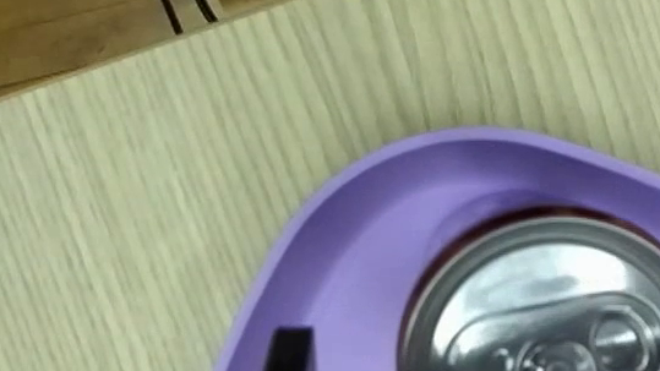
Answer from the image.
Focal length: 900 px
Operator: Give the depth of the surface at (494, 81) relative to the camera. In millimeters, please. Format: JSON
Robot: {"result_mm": 257}
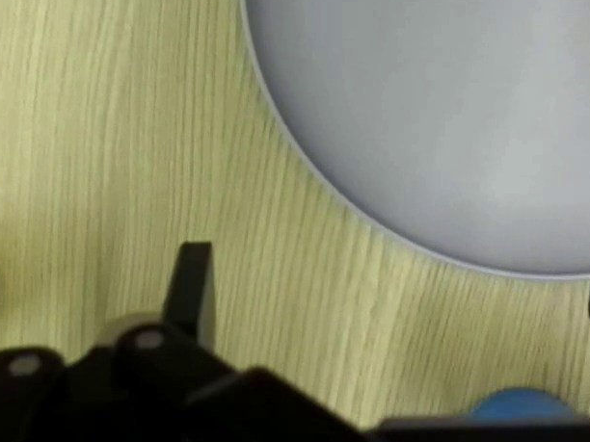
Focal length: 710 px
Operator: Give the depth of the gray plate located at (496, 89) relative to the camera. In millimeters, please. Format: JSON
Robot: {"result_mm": 314}
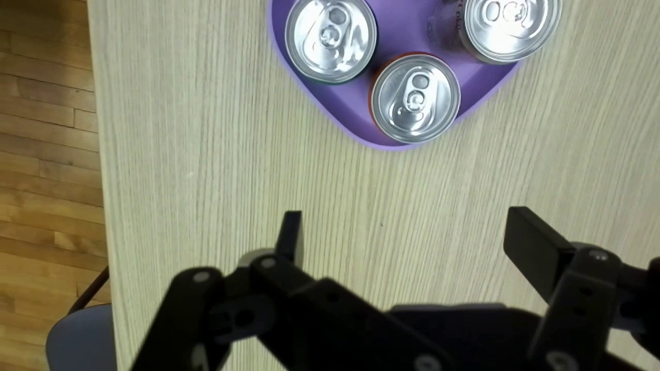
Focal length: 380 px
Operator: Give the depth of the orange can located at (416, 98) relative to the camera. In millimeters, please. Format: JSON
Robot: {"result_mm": 226}
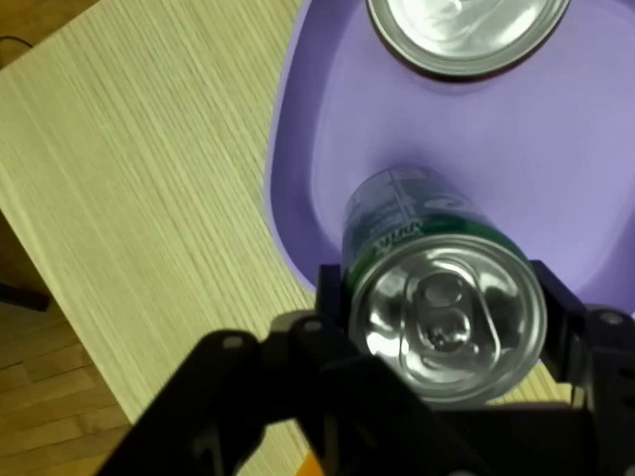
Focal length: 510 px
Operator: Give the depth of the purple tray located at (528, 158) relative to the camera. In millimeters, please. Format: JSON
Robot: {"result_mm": 243}
